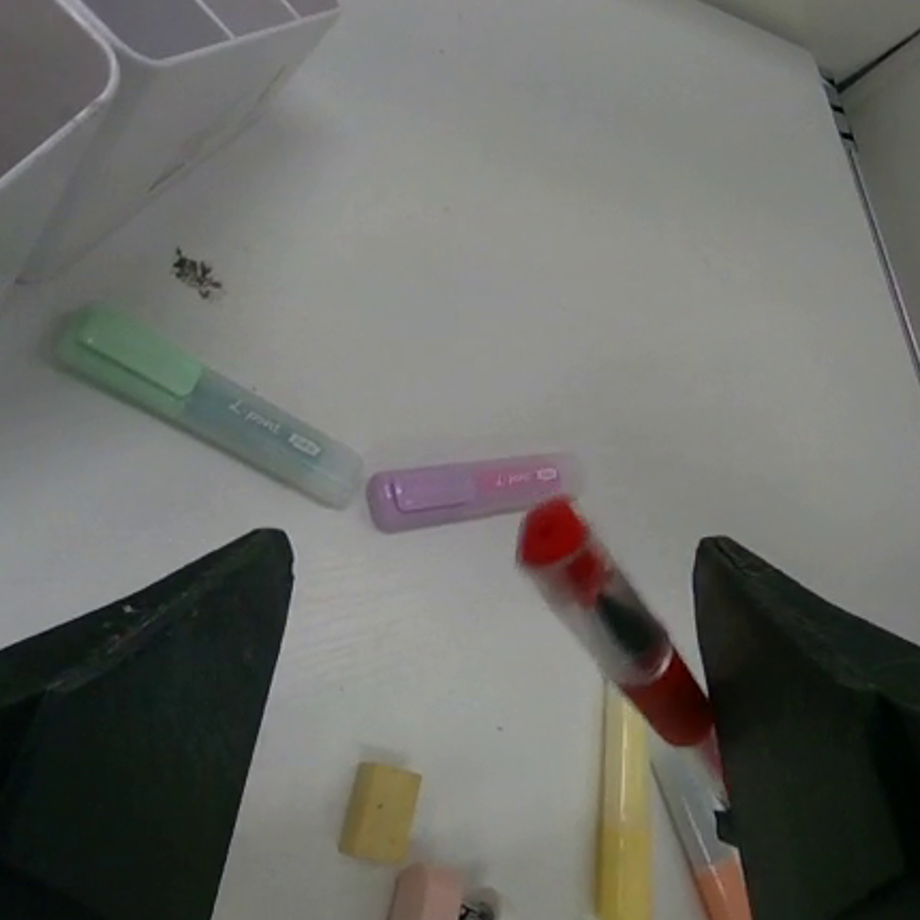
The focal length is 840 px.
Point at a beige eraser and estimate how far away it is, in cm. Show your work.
Position in the image: (381, 809)
Edge pixels: (350, 806), (412, 820)
Size in pixels = √((412 − 350)² + (820 − 806)²) = 64 px
Physical size ≈ 2.4 cm
Depth = focal length × physical size ÷ size in pixels = 840 × 2.4 ÷ 64 = 31.5 cm
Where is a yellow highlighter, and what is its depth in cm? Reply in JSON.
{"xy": [623, 831], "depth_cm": 36.8}
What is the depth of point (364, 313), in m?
0.371
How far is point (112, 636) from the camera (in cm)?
9.4
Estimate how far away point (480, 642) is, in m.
0.364
